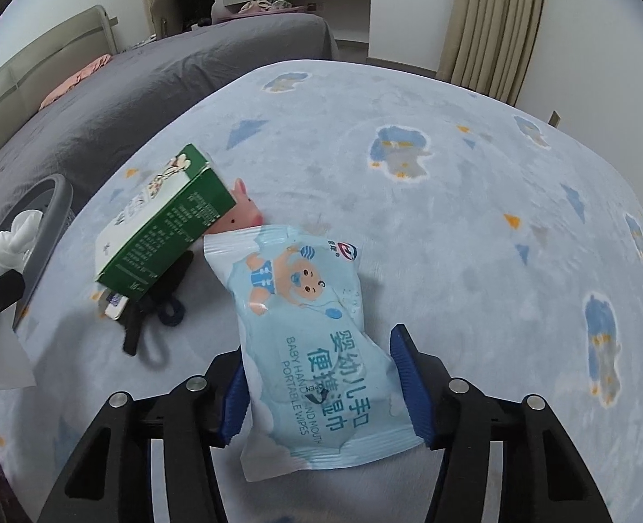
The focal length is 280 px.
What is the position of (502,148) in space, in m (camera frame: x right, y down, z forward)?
(0.190, -0.121, 0.228)

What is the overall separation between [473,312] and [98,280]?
0.631 ft

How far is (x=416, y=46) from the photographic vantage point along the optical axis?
133.8 centimetres

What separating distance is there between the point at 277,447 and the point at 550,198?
0.285m

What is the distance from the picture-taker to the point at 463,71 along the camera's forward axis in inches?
48.62

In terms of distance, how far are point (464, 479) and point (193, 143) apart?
0.981 feet

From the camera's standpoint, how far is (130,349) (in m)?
0.107

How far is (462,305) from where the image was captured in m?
0.136

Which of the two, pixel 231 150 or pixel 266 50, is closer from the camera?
pixel 231 150

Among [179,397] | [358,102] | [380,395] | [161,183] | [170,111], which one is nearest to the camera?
[179,397]

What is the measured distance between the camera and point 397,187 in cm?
18.7

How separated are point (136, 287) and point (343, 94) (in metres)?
0.291

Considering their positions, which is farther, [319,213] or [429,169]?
[429,169]

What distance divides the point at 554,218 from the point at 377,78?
291 mm

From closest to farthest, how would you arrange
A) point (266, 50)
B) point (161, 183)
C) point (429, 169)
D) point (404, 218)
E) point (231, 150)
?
1. point (161, 183)
2. point (404, 218)
3. point (429, 169)
4. point (231, 150)
5. point (266, 50)

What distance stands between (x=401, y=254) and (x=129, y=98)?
1.969ft

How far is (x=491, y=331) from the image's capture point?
0.126 m

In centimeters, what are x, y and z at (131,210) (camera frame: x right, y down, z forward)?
(-9.8, -2.7, 11.5)

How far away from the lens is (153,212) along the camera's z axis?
106 mm

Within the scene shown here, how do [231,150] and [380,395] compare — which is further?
[231,150]

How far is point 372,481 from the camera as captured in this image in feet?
0.296

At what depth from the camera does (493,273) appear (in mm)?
146

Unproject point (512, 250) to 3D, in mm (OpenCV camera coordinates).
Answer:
(129, -8, 155)
